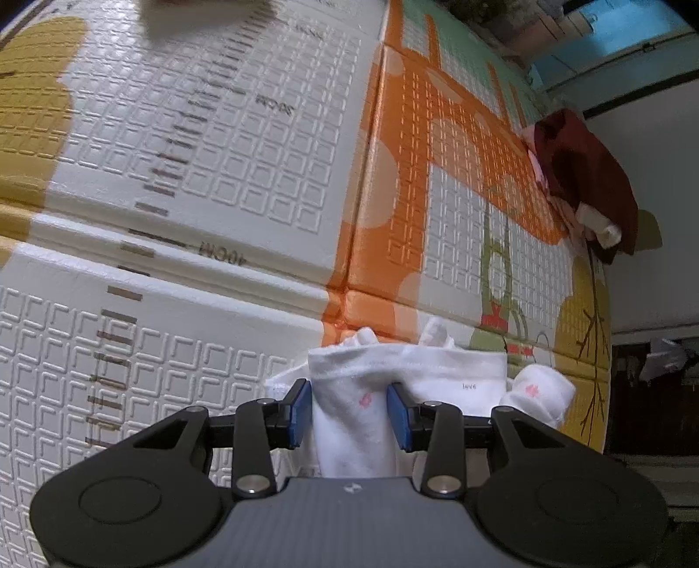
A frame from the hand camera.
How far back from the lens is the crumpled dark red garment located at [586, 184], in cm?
34.4 centimetres
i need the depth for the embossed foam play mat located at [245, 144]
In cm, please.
17.3 centimetres
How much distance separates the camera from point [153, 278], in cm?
14.2 centimetres
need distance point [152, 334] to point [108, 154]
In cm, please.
10.7 centimetres
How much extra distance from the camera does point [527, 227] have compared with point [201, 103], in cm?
17.3 centimetres
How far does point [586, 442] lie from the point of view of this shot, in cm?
39.1 centimetres
